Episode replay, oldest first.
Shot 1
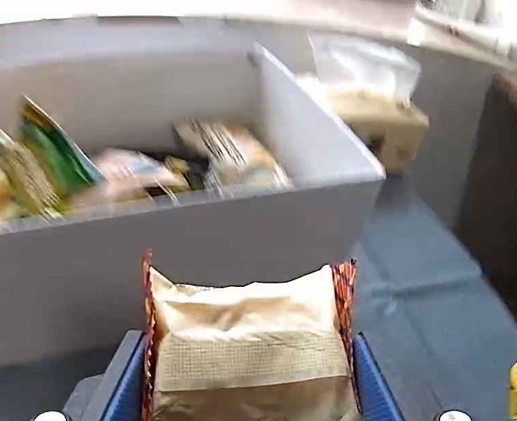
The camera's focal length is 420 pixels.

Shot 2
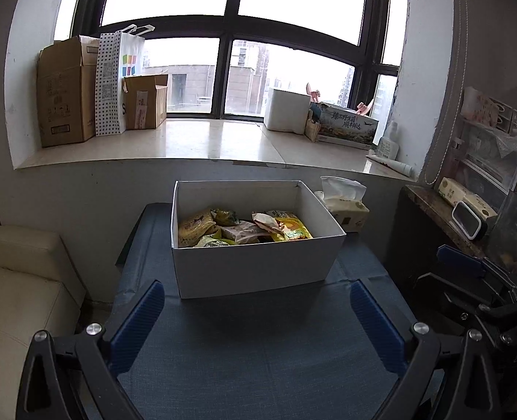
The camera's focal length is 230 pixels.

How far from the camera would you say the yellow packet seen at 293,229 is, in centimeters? 42.8
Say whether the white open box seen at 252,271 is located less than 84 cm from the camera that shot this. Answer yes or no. Yes
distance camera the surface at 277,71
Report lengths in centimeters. 94.7
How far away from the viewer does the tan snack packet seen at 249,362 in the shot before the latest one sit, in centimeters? 11.5
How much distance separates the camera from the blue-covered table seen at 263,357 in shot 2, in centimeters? 28.3
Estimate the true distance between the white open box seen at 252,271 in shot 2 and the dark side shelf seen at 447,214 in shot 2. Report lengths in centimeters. 66.4
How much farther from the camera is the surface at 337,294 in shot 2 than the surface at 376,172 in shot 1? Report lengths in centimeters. 12.4
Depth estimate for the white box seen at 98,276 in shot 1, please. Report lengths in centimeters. 22.6
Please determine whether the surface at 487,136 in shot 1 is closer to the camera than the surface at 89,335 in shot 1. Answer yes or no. No
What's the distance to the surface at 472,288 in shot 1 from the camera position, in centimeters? 37.9
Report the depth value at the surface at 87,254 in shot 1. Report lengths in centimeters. 21.1
